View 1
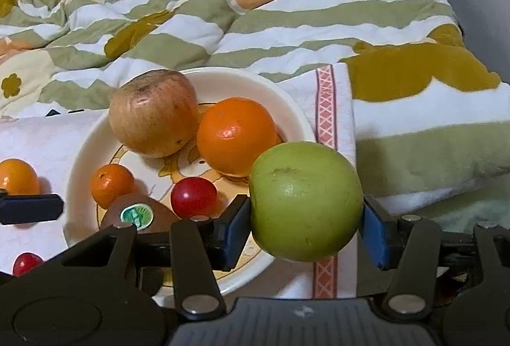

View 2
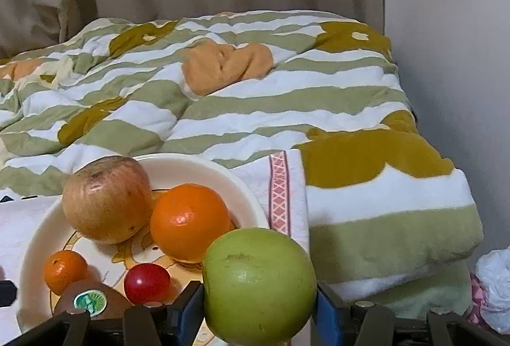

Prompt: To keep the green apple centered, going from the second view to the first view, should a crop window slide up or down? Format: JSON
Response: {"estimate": "up"}

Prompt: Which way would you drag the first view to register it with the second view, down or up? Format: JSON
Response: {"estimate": "down"}

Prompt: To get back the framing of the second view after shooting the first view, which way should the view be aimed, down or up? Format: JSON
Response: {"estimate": "up"}

